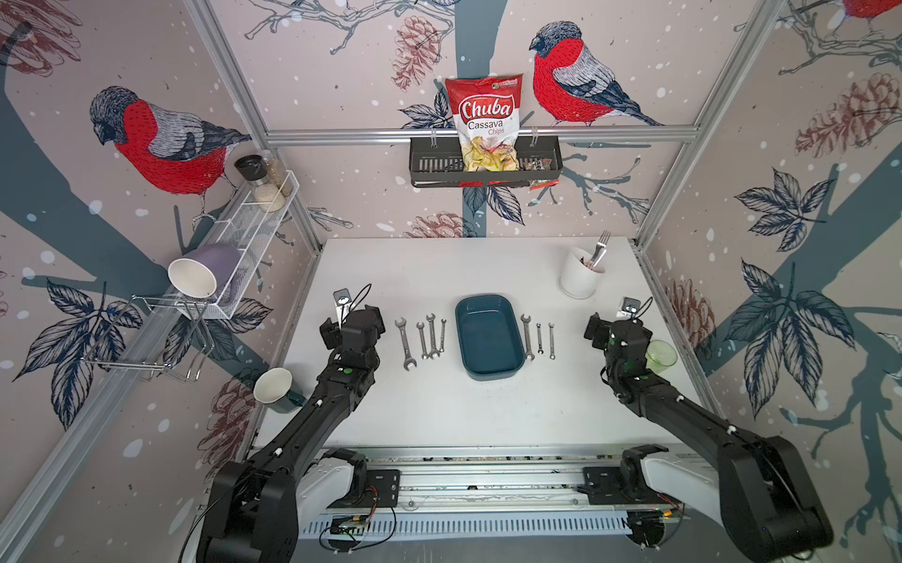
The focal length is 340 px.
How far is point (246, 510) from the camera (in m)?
0.437
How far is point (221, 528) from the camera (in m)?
0.397
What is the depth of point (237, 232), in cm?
81.2
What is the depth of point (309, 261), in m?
1.259
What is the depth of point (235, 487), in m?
0.404
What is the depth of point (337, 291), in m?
0.720
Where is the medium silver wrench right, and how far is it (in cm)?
(525, 319), 103.3 cm
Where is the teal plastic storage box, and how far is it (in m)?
(488, 329), 1.003 m
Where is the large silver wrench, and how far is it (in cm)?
(409, 362), 94.0 cm
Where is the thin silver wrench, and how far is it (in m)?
(443, 348), 0.972 m
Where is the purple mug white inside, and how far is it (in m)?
(219, 268), 0.617 m
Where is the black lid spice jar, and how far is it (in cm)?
(269, 198), 84.5 cm
